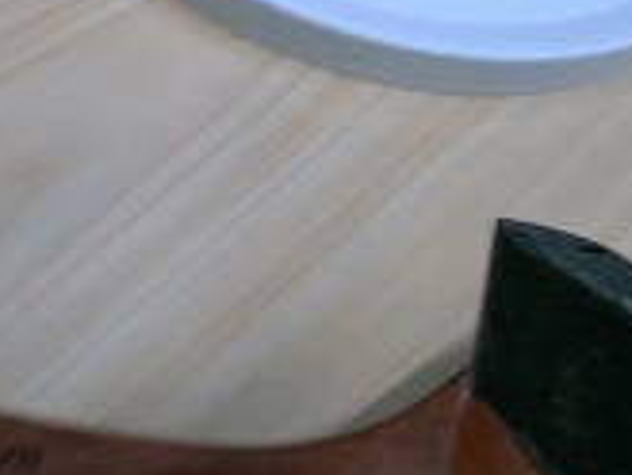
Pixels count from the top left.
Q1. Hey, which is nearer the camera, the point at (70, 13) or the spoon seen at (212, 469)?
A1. The spoon seen at (212, 469)

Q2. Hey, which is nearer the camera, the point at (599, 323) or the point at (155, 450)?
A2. The point at (599, 323)

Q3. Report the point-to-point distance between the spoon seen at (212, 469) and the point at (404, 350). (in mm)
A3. 49 mm

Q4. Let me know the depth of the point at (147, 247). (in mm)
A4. 163 mm

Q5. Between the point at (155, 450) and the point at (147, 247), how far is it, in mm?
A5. 44 mm

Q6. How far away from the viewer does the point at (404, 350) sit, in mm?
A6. 169 mm

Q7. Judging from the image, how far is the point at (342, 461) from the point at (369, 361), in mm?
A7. 24 mm

